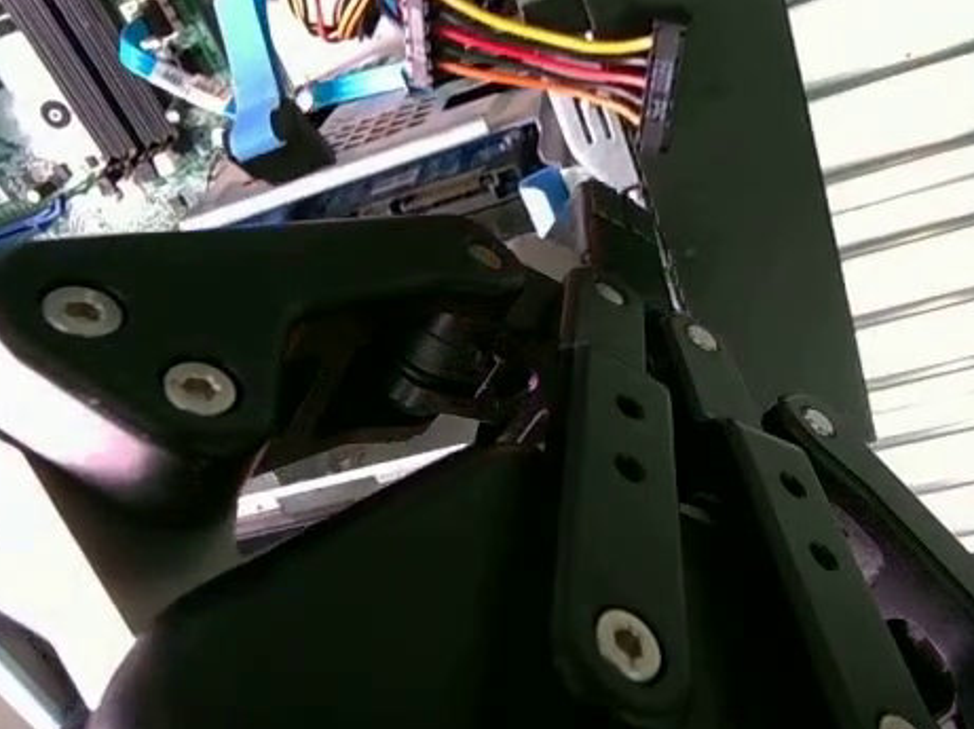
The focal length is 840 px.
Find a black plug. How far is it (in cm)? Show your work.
Position in the image: (662, 79)
Endpoints: (652, 156), (670, 20)
Span in pixels = √((670 - 652)² + (156 - 20)²) = 137 px
Physical span ≈ 2.4 cm
Distance = focal length × physical span / span in pixels = 840 × 2.4 / 137 = 14.7 cm
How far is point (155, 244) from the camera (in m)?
0.08
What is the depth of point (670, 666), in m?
0.07
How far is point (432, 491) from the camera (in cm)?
8.0
